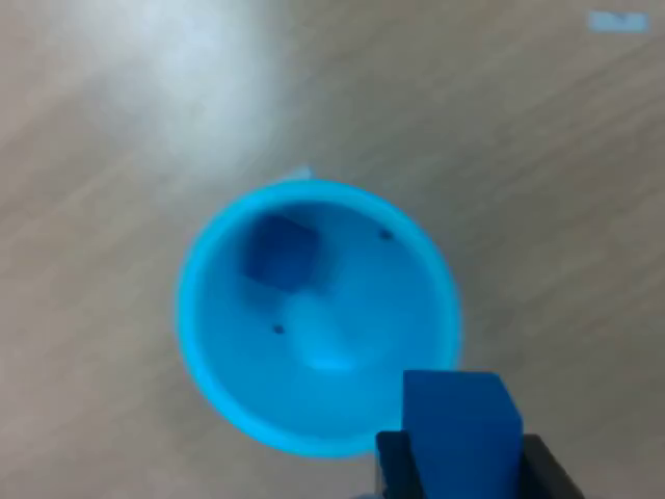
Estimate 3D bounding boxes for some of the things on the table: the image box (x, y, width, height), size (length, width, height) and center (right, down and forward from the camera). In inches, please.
- blue bowl: [177, 180, 284, 277]; [3.8, 3.7, 3.0]; [-0.2, 0.7, 10.2] in

